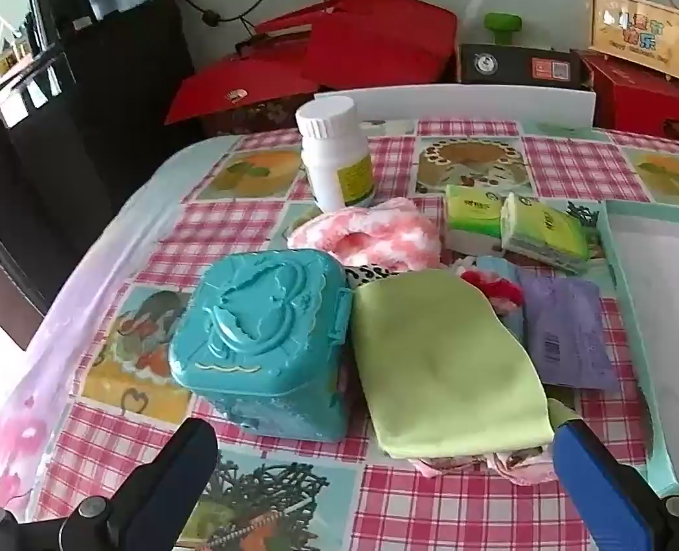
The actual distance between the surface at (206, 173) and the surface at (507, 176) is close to 359 mm.
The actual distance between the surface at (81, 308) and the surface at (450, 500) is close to 373 mm.
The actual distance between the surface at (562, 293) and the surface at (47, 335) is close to 464 mm.
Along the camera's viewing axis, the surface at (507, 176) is 360 mm out.
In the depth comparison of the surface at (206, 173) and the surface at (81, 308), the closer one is the surface at (81, 308).
